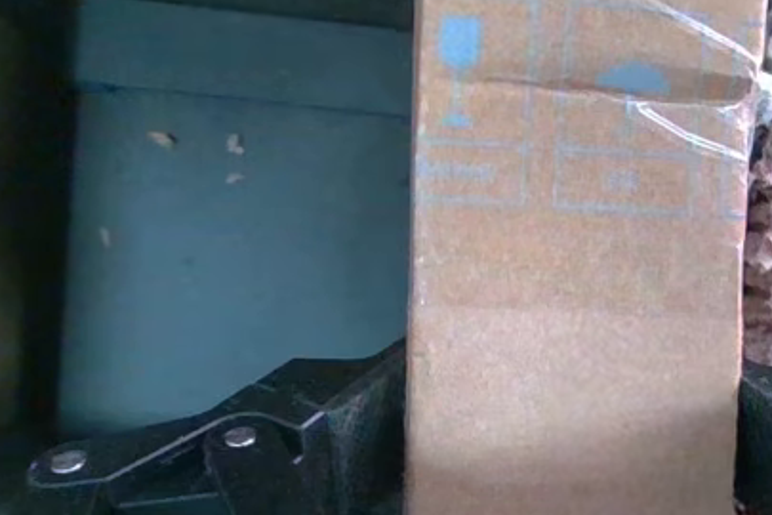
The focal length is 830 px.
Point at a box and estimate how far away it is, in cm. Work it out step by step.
Pixel: (574, 306)
Endpoints: (410, 255), (740, 264)
Apparent size = √((740 − 410)² + (264 − 255)²) = 330 px
True size ≈ 5.0 cm
Distance from the camera = focal length × true size ÷ apparent size = 830 × 5.0 ÷ 330 = 12.6 cm
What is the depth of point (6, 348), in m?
0.391
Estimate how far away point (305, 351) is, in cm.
40.7
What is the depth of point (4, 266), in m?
0.385
